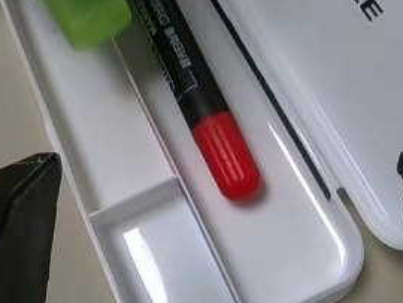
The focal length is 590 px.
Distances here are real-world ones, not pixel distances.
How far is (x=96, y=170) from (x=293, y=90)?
0.268 feet

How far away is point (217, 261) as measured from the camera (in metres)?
0.209

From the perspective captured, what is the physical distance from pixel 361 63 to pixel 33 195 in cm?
13.6

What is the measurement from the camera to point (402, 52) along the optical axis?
19.0cm

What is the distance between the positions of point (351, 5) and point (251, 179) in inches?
2.77

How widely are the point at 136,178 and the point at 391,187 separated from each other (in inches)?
3.64

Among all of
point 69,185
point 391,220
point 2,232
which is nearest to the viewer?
point 2,232

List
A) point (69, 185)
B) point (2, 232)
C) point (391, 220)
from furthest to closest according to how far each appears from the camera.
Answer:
point (69, 185) → point (391, 220) → point (2, 232)

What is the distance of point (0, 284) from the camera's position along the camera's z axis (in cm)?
8.6

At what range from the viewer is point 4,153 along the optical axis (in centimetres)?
23.6

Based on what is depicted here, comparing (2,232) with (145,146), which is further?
(145,146)

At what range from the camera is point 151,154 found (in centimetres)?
23.0

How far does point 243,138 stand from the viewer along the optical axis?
0.229 meters

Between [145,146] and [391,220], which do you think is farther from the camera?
[145,146]

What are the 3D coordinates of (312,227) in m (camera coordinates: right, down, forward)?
(0.040, 0.027, 0.214)

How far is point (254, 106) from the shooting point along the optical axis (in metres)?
0.234

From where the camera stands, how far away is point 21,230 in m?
0.097

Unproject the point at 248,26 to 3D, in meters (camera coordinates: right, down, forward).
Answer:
(0.019, -0.051, 0.239)

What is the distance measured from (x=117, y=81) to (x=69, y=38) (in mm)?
36

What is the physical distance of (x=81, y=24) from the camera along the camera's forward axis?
208 mm

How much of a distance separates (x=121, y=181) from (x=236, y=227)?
1.86 inches

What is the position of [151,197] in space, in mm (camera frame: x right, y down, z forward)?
(-19, 17, 219)
